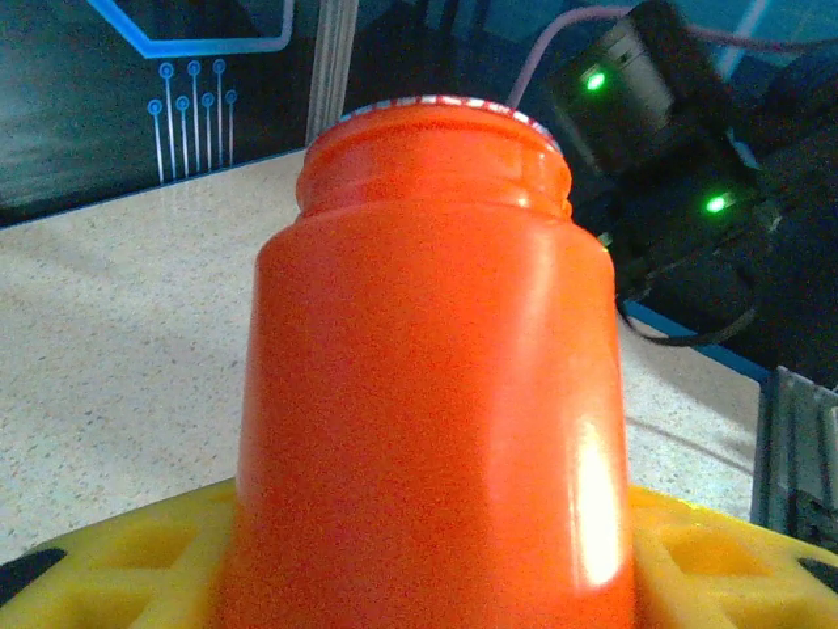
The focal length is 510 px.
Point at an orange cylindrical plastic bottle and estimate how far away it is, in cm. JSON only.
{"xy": [432, 464], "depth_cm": 5.2}
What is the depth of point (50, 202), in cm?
54.0
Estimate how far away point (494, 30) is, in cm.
63.6
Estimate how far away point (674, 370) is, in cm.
56.4
